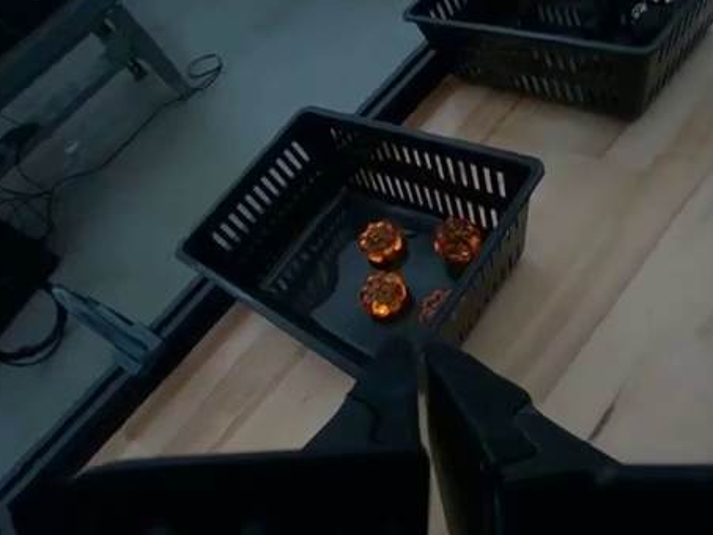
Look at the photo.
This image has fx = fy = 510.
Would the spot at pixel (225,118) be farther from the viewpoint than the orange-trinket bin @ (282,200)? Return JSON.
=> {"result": true}
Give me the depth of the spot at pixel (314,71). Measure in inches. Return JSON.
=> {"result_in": 81.7}
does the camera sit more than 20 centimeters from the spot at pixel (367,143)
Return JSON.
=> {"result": true}
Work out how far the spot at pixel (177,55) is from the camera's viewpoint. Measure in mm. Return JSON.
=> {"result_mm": 2770}
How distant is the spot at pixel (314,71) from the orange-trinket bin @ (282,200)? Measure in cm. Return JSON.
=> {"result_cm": 193.2}
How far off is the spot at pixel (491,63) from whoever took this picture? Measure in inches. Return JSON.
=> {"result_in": 11.4}
